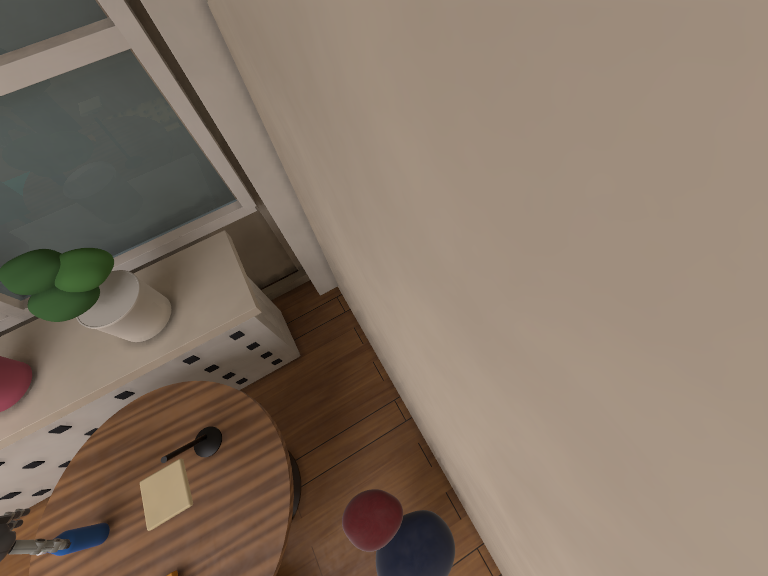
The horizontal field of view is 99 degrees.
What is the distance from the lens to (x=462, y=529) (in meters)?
1.715

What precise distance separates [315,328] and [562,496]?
7.057 ft

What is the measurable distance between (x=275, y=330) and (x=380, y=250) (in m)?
1.621

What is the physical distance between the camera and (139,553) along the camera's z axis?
3.792 ft

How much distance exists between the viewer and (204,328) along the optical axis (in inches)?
54.36

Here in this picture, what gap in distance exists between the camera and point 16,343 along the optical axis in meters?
1.431

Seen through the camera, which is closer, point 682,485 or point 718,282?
point 718,282

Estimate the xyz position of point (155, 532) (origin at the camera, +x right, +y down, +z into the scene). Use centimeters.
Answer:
(-82.6, 88.4, 118.1)

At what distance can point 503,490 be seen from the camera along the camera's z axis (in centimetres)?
46.5

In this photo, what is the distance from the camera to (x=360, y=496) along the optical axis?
1304 millimetres

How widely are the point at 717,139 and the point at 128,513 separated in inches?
69.49

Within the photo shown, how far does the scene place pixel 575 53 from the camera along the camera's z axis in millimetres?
82

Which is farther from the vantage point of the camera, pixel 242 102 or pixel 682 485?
pixel 242 102

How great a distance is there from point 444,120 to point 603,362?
0.404 feet

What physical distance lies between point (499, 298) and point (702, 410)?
0.315ft

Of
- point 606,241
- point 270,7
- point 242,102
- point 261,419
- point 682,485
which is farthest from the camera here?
point 261,419

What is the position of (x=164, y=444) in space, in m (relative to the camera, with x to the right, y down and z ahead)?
(-0.884, 0.631, 1.316)

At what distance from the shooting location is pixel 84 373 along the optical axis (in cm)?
133.7

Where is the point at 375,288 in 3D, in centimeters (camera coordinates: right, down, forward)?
(-1.6, 0.1, 63.0)

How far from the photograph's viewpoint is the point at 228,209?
1638 millimetres

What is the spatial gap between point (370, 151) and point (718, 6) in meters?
0.223

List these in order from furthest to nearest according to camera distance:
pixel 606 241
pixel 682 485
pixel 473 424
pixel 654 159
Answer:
pixel 473 424, pixel 682 485, pixel 606 241, pixel 654 159

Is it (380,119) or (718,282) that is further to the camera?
(380,119)
